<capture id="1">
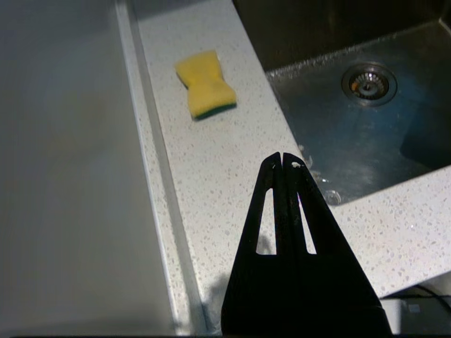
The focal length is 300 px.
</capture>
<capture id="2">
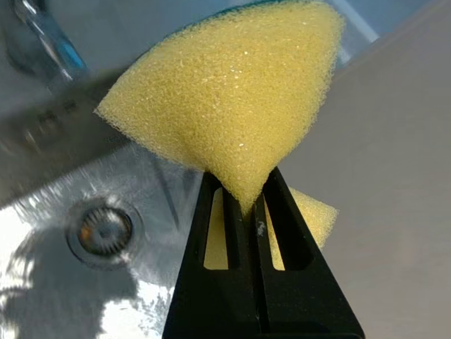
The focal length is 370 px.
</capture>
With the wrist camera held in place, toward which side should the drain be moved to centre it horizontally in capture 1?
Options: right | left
left
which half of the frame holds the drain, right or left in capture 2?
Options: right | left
left
